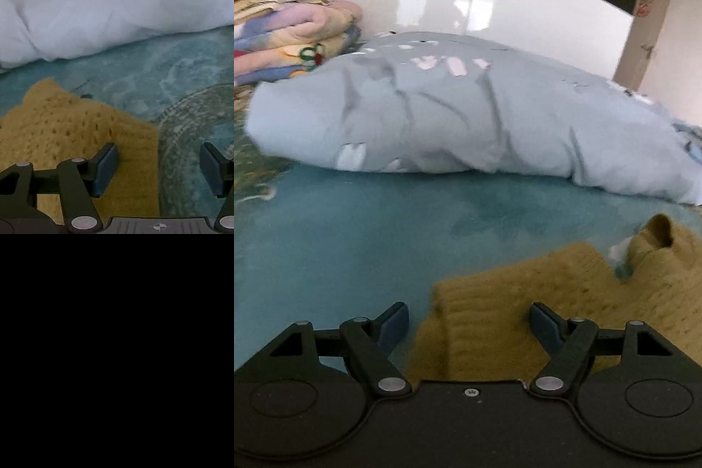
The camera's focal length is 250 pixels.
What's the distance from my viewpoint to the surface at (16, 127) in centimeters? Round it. 20cm
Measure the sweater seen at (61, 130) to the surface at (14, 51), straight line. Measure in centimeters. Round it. 23cm
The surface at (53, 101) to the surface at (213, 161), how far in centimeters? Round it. 14cm
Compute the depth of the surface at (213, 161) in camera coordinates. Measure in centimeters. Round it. 11cm
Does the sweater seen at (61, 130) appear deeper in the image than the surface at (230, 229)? Yes
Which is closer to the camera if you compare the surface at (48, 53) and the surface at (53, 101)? The surface at (53, 101)
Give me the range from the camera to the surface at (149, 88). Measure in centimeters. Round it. 22cm
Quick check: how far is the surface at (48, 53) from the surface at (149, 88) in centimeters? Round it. 16cm
